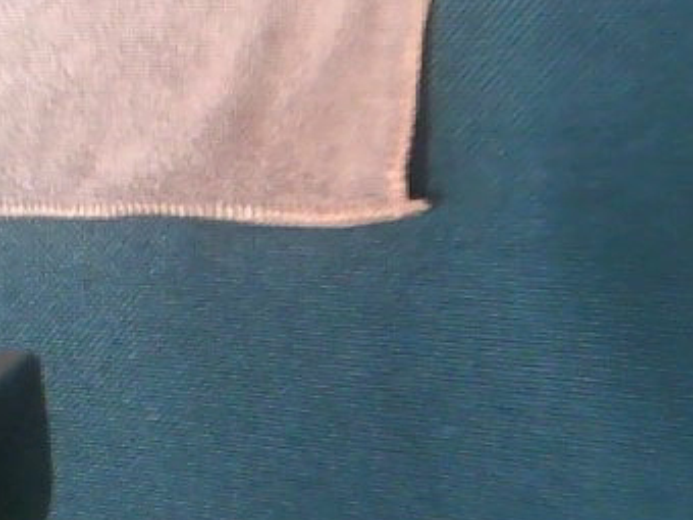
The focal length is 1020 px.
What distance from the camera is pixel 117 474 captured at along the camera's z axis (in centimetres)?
28.6

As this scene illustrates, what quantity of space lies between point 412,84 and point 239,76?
0.05m

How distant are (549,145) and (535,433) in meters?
0.07

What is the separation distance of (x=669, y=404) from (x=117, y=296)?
0.473 ft

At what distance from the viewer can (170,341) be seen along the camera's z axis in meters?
0.28

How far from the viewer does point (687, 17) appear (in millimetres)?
218

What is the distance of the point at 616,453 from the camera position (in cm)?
23.6

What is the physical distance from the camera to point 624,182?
0.746 feet

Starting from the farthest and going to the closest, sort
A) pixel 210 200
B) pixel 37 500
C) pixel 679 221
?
pixel 210 200 → pixel 679 221 → pixel 37 500

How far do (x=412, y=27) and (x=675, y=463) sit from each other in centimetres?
11.6

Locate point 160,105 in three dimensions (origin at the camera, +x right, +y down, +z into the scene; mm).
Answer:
(-49, -41, 268)

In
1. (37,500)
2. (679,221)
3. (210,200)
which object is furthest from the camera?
(210,200)

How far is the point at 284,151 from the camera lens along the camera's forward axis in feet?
0.84

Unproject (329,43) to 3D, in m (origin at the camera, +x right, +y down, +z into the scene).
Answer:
(-0.004, -0.053, 0.249)

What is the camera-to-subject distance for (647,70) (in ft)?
0.73

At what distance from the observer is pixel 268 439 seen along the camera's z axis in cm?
26.8

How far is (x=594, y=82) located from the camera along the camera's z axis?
0.23m

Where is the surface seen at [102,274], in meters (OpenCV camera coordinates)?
(-0.066, 0.004, 0.280)

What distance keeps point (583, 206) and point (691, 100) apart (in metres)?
0.03

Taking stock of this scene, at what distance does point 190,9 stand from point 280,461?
0.12 meters

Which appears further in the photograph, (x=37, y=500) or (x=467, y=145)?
(x=467, y=145)

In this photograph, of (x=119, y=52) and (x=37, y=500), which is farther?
(x=119, y=52)
